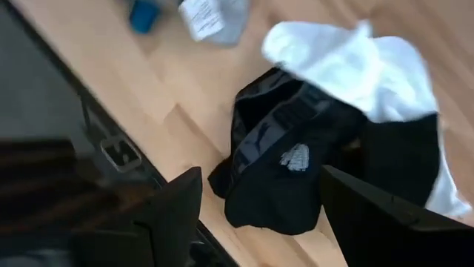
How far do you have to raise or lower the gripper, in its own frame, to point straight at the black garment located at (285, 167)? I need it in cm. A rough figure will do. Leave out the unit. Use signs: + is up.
-7

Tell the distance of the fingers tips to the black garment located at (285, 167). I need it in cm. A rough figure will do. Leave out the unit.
16

